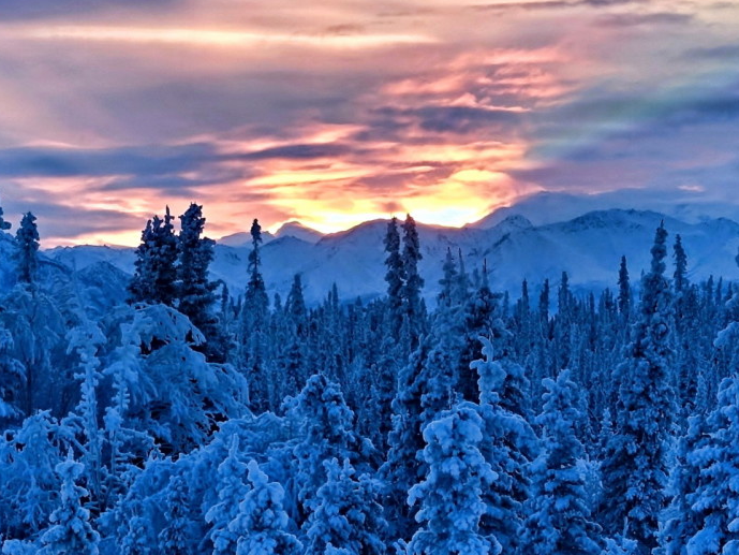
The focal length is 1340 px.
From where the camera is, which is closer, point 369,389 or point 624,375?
point 624,375

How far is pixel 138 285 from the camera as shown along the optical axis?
54.2 metres

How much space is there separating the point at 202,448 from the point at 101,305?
18.4m

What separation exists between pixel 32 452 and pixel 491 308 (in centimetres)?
1470

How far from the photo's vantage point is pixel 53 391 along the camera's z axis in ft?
159

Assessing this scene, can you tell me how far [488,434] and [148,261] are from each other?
2307 centimetres

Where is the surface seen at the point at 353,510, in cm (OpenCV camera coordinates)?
(-47, 646, 3729)

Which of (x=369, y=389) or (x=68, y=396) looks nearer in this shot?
(x=68, y=396)

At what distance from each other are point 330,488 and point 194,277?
68.9ft

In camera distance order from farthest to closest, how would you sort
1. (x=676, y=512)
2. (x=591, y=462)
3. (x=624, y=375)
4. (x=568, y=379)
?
(x=591, y=462)
(x=624, y=375)
(x=568, y=379)
(x=676, y=512)

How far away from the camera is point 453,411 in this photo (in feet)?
72.5

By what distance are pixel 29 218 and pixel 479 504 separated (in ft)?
163

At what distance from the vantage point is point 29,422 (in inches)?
1607

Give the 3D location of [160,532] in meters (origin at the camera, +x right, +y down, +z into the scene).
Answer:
(-6.21, 7.57, 39.50)

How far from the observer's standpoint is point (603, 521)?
1829 inches

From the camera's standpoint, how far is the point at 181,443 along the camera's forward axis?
4909cm

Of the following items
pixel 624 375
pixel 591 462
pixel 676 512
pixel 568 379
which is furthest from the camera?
pixel 591 462

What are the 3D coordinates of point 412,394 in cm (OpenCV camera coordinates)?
(129, 359, 4128)

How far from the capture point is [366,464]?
39.8m

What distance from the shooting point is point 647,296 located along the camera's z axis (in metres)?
67.6

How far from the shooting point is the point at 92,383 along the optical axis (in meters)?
44.6

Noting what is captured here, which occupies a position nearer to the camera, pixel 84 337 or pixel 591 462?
pixel 84 337

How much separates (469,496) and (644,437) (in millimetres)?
23800
